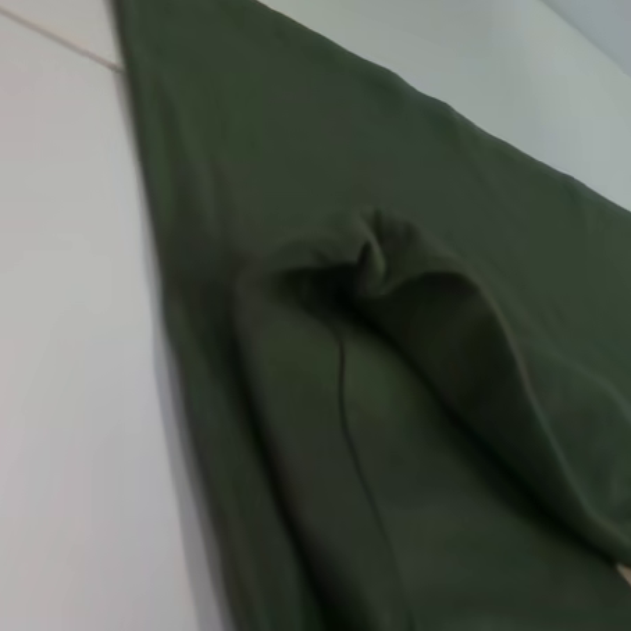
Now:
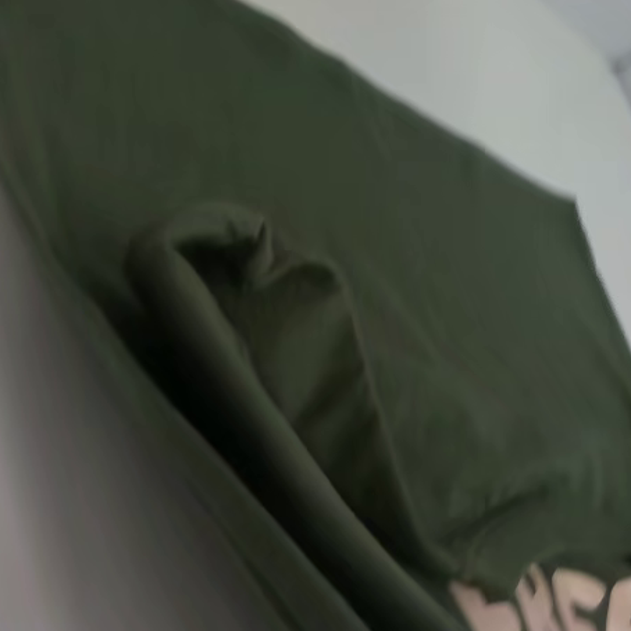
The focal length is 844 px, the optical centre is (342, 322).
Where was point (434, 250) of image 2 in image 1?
[550, 270]
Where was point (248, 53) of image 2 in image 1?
[365, 97]
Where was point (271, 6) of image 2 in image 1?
[379, 60]
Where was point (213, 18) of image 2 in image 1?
[333, 69]
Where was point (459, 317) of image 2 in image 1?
[582, 330]
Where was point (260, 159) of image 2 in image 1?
[386, 183]
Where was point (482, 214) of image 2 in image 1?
[590, 241]
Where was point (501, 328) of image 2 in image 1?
[623, 343]
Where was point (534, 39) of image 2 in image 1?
[614, 95]
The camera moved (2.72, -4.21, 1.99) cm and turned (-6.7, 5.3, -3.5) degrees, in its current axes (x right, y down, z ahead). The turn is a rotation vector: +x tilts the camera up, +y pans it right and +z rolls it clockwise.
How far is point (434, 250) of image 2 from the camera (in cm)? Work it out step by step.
In image 1: (550, 270)
Lens distortion: small
With the camera's turn undone = (550, 270) rotated by (6.7, -5.3, 3.5) degrees = (477, 182)
Parallax in y = 182 - 250 = -68 px
Pixels from centre = 182 - 322 = -140 px
Depth = (focal length * move down - pixels from centre * move ahead) / parallax = (844 * (-4.21) - (-140) * 1.99) / (-68) = (-3553.24 - (-278.6)) / (-68) = -3274.64 / (-68) = 48.2 cm
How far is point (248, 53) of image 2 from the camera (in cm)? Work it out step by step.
In image 1: (365, 97)
Lens distortion: small
With the camera's turn undone = (365, 97) rotated by (6.7, -5.3, 3.5) degrees = (304, -13)
Parallax in y = -13 - 53 = -66 px
Pixels from centre = -13 - 322 = -335 px
Depth = (focal length * move down - pixels from centre * move ahead) / parallax = (844 * (-4.21) - (-335) * 1.99) / (-66) = (-3553.24 - (-666.65)) / (-66) = -2886.59 / (-66) = 43.7 cm
